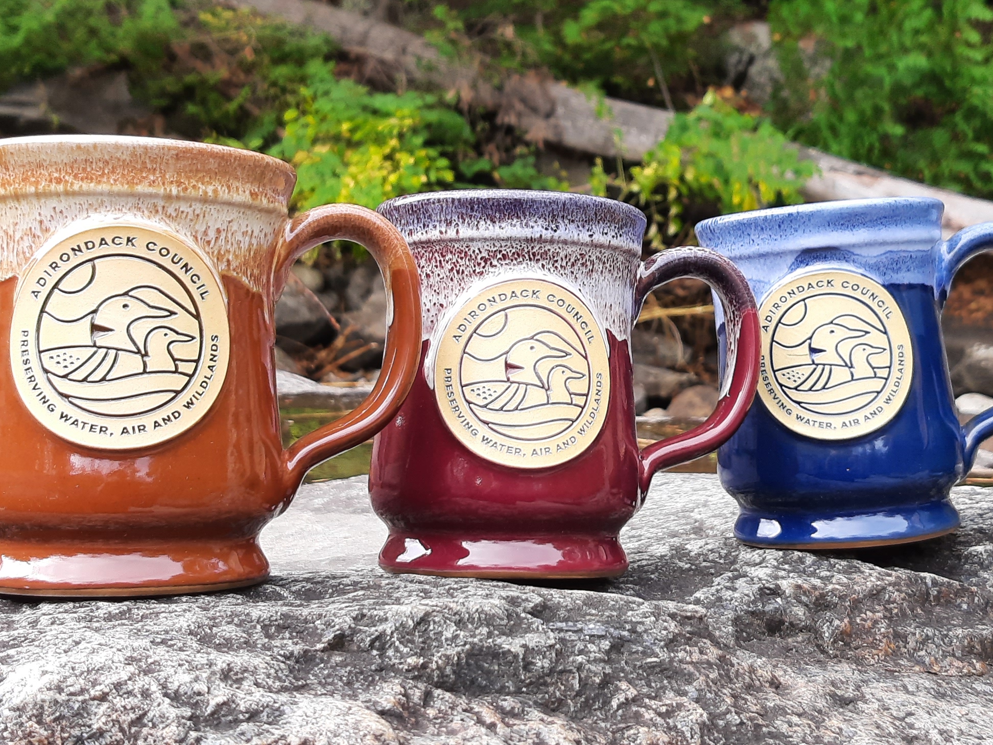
Prompt: How wide must the gripper open to fit around the red ceramic mug at (534, 387)? Reply in plain English.
Response: I'd put it at 0.092 meters.

Prompt: Width of the round medallion at (119, 336) please. Reply in plain English.
Response: 0.060 meters or so.

Prompt: Find the depth of the red ceramic mug at (534, 387). Reply in plain English.
Response: The depth is 0.466 meters.

